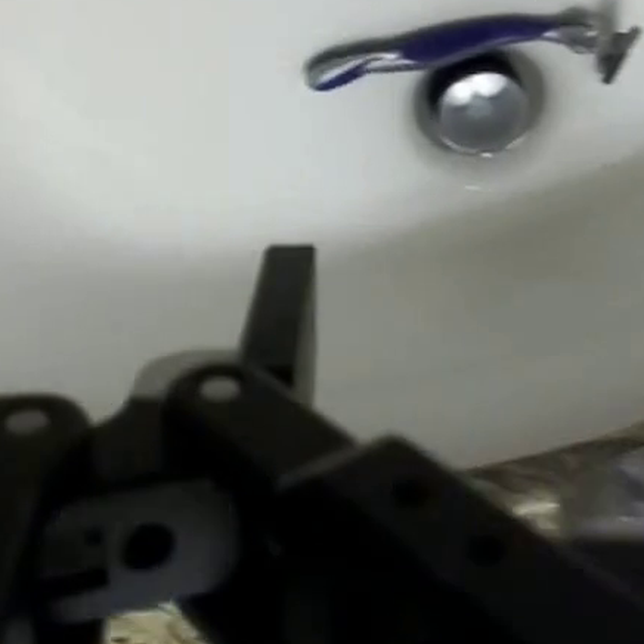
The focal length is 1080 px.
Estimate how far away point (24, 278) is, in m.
0.36
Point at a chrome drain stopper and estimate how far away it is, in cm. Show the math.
Pixel: (480, 93)
Endpoints: (417, 104), (541, 104)
Apparent span = 541 - 417 = 124 px
Physical span: about 5.1 cm
Distance from the camera = focal length * physical span / apparent span = 1080 * 5.1 / 124 = 44.4 cm
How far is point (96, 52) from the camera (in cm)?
38.4
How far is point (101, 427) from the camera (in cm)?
11.5
